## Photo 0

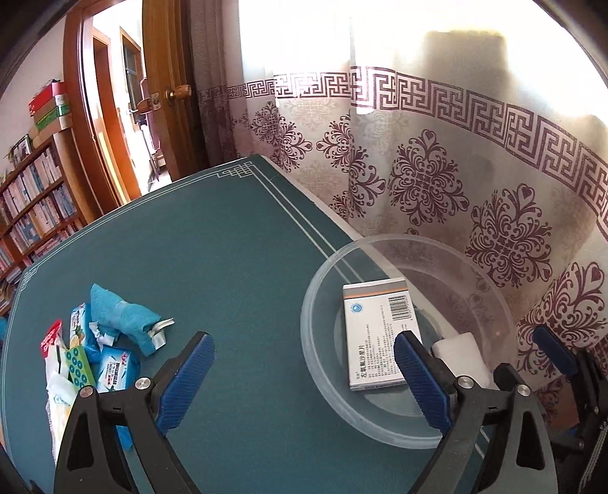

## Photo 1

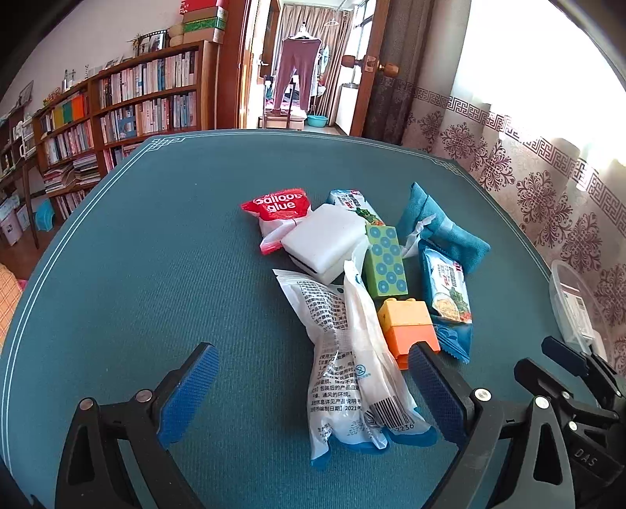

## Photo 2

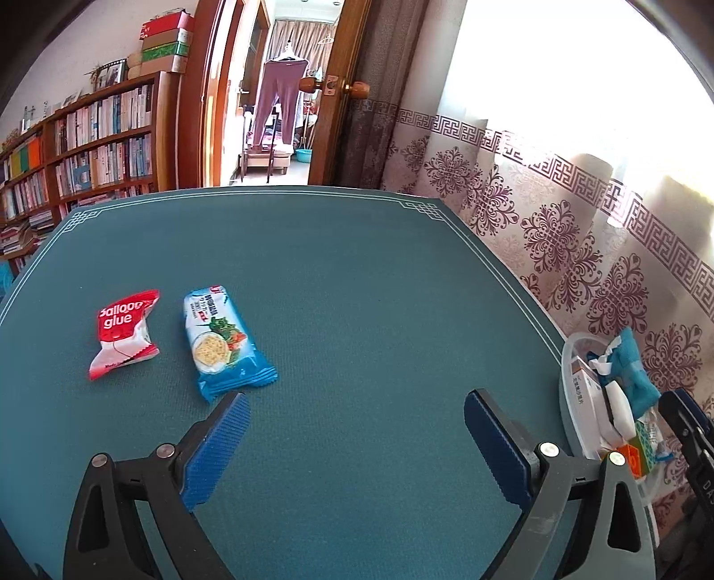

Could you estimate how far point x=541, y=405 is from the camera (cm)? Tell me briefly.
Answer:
I'd estimate 20.9 cm.
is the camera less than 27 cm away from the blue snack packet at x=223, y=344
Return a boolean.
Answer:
true
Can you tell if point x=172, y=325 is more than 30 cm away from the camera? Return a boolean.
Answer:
false
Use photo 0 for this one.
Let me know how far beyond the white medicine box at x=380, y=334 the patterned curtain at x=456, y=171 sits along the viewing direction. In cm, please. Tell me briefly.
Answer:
by 4.6 cm
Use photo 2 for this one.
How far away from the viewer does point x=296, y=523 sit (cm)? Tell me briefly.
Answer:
I'd say 11.9 cm.
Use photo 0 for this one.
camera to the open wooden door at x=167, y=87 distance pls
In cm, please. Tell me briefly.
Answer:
Somewhere near 47.2 cm.
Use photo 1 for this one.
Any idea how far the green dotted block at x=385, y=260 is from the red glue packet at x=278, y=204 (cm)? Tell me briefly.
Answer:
I'd say 10.9 cm.
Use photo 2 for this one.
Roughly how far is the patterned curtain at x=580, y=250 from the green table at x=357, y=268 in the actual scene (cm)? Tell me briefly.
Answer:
About 29.9 cm.
